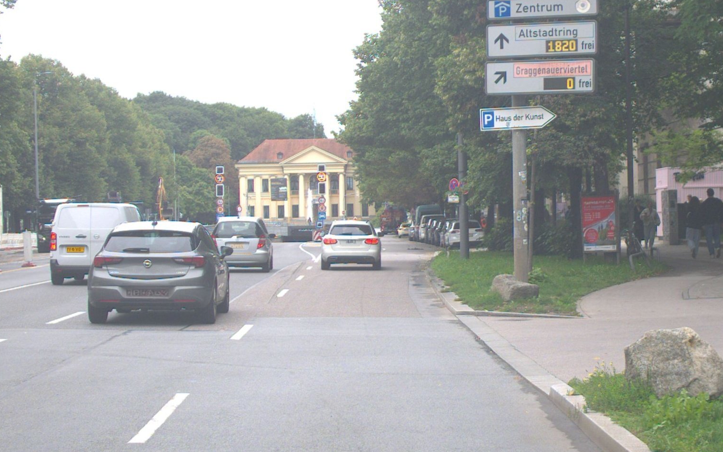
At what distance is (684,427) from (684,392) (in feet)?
4.14

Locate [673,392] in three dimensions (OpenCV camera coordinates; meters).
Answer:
(2.18, 1.16, 11.42)

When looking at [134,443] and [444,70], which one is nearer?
[134,443]

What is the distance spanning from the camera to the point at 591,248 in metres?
42.7

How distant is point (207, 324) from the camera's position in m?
24.2

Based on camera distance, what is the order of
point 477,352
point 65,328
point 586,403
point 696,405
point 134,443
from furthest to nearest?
point 65,328, point 477,352, point 586,403, point 134,443, point 696,405

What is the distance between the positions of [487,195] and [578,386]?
83.8 ft

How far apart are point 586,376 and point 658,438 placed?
552 centimetres

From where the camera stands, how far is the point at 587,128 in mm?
29895

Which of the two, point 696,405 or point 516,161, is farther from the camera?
point 516,161

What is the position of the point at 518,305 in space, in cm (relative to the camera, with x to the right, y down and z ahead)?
(242, 122, 2514)

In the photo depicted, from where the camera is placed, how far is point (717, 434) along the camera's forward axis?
32.7ft

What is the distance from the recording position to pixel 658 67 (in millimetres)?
41387

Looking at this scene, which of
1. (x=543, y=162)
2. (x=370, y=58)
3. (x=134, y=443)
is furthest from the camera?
(x=370, y=58)

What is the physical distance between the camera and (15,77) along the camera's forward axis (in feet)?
212

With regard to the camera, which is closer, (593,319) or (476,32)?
(593,319)

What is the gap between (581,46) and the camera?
25.5m

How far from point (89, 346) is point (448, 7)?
2512cm

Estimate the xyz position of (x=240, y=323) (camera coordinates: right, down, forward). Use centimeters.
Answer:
(-180, 145, 2437)

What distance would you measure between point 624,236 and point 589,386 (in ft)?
72.9

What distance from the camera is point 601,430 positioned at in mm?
11051

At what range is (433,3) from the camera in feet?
141

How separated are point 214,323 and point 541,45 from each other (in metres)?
7.20
